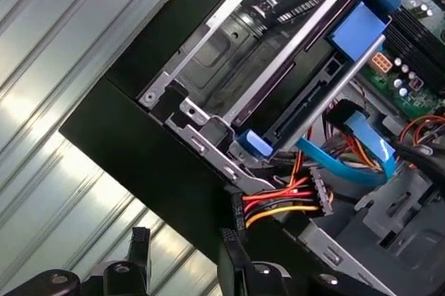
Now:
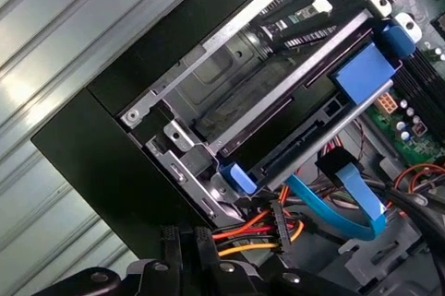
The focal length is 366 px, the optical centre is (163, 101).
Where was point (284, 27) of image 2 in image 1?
[275, 3]
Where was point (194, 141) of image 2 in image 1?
[209, 115]
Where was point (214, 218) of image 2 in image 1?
[238, 182]
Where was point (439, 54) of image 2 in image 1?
[426, 10]
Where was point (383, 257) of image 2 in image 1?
[397, 209]
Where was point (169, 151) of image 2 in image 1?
[188, 125]
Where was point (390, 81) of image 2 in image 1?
[382, 36]
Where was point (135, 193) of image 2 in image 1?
[162, 168]
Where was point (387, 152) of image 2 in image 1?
[388, 110]
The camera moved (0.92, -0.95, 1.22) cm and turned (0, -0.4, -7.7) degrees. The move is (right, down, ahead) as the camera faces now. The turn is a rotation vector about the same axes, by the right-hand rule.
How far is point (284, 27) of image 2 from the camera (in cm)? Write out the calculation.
Match in image 1: (275, 3)
Lens distortion: small
With the camera's turn undone = (275, 3) rotated by (0, 0.4, 7.7) degrees = (290, 19)
Disparity in y = 19 − 27 = -8 px, too small to triangulate
Depth ≈ 29.2 cm
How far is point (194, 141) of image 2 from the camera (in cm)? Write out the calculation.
Match in image 1: (209, 115)
Lens distortion: small
With the camera's turn undone = (209, 115) rotated by (0, 0.4, 7.7) degrees = (209, 121)
Disparity in y = 121 − 141 = -20 px
Pixels from centre = 121 − 101 = 20 px
Depth = (focal length × move down − pixels from centre × move ahead) ÷ disparity = (366 × (-0.95) − 20 × 1.22) ÷ (-20) = (-347.7 − 24.4) ÷ (-20) = -372.1 ÷ (-20) = 18.6 cm
